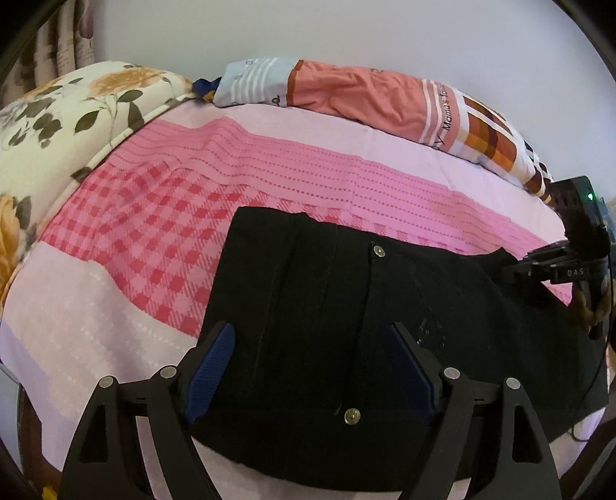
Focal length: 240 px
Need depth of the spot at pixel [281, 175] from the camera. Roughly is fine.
Depth: 27 cm.
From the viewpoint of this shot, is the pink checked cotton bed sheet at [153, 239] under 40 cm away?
yep
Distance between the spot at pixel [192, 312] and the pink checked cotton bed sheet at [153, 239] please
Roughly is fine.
It comes to 9 cm.
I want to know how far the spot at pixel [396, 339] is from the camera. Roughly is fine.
10 cm.
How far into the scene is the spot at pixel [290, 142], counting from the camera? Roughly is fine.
Roughly 32 cm.
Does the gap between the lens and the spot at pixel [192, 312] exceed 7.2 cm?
yep
